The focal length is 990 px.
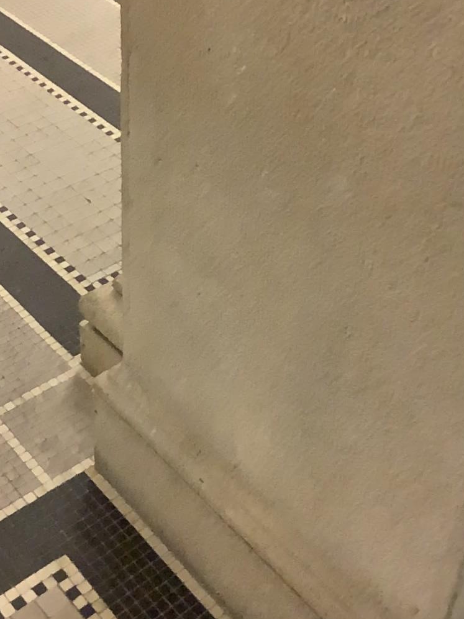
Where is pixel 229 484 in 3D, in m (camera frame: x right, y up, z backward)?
(0.00, -0.25, -1.45)

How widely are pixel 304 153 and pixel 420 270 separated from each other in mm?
176

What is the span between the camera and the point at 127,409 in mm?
1607

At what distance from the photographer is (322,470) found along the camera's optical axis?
4.17 feet

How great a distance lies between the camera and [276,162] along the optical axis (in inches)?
42.8

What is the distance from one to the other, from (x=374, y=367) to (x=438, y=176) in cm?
27

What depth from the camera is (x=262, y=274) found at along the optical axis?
1.20 meters

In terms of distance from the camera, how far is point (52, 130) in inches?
102

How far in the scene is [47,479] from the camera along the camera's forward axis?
5.72 feet

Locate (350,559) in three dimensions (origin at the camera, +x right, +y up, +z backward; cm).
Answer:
(15, -32, -130)

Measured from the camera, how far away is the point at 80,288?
2.05 metres

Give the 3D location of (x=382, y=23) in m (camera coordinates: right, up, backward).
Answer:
(0.14, 0.26, -0.88)

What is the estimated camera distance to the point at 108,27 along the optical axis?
3021 mm

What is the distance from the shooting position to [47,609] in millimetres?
1559
